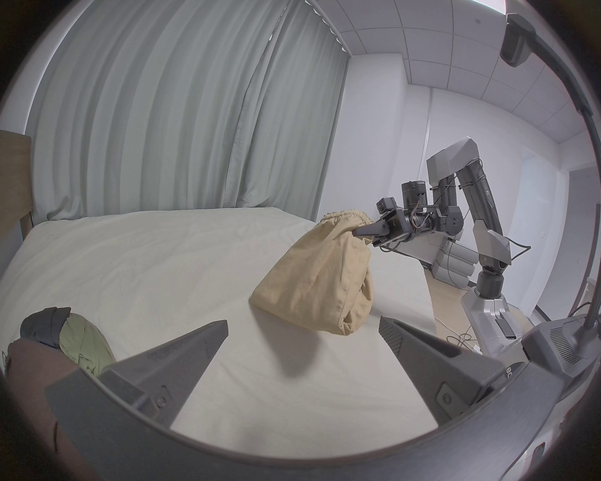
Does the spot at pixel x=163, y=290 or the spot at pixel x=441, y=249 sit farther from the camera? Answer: spot at pixel x=441, y=249
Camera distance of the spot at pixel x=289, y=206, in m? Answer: 1.89
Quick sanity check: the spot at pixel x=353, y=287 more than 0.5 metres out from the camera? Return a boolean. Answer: False
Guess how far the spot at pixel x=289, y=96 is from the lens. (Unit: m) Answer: 1.24
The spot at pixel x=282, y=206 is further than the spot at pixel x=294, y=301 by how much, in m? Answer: 1.56
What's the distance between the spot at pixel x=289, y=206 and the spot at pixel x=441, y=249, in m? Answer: 2.23
